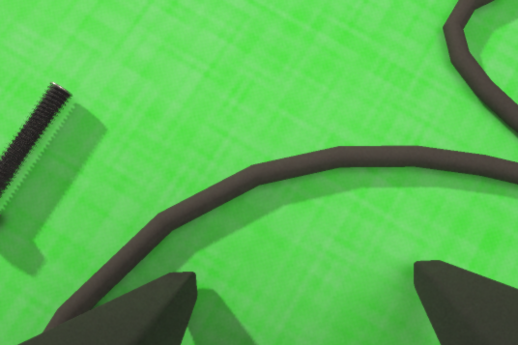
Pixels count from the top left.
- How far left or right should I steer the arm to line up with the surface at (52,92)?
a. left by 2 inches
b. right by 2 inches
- a
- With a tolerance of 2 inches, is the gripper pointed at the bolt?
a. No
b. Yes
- a
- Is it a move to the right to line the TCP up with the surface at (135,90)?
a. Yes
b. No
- b
